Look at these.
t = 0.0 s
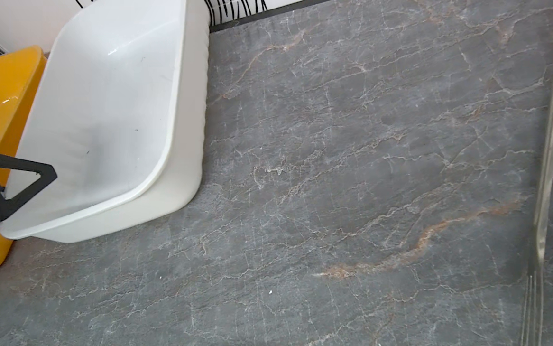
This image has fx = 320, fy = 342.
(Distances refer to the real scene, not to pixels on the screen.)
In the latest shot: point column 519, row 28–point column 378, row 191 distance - 19.3 cm.
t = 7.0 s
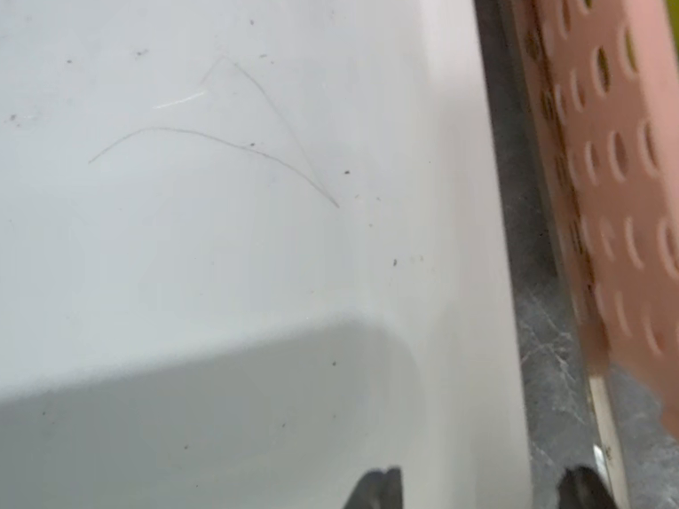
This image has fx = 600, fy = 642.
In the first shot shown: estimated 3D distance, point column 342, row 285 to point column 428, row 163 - 12.5 cm.
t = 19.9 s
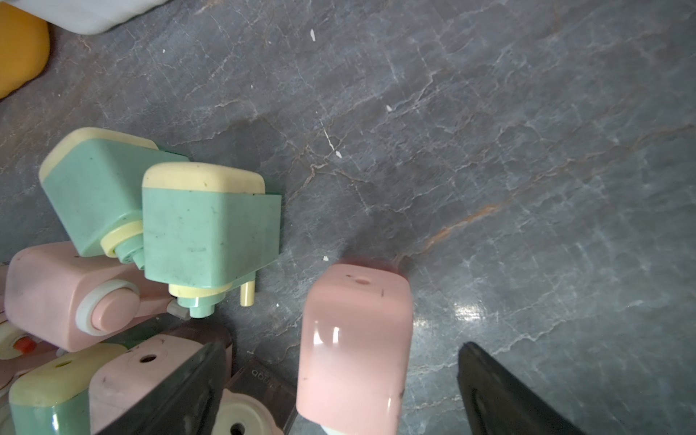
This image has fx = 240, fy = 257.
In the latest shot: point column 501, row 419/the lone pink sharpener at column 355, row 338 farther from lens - The lone pink sharpener at column 355, row 338.
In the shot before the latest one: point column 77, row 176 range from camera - 15.9 cm.
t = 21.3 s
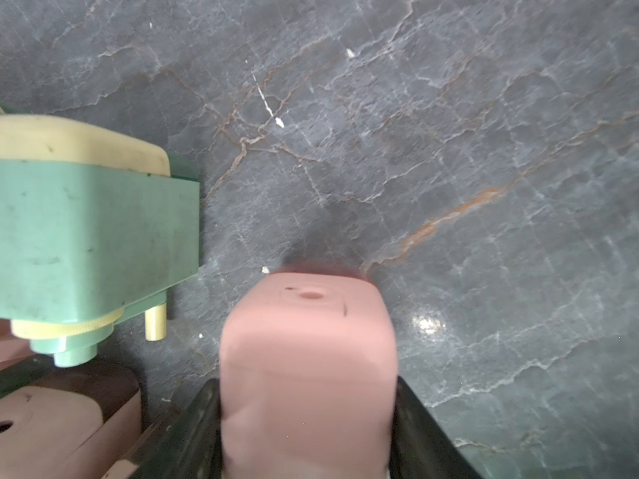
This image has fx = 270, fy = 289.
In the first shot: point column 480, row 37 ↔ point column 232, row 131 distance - 27.9 cm.
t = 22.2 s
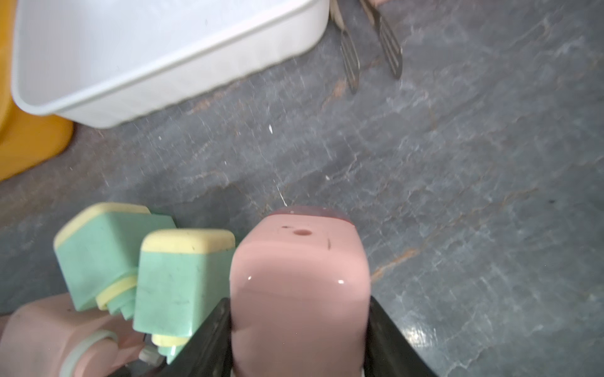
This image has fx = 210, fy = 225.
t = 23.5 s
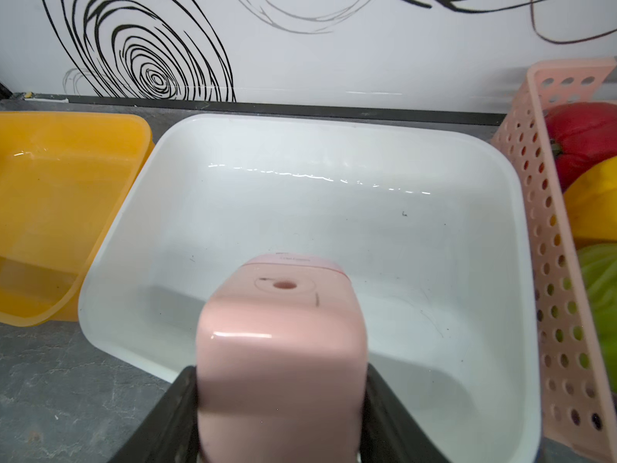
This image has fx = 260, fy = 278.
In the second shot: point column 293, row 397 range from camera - 15.8 cm.
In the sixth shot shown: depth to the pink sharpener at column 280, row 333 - 7.1 cm.
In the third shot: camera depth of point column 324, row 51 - 19.0 cm.
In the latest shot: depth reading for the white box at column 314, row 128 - 27.3 cm.
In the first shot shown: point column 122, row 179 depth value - 45.2 cm.
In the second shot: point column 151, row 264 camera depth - 15.8 cm.
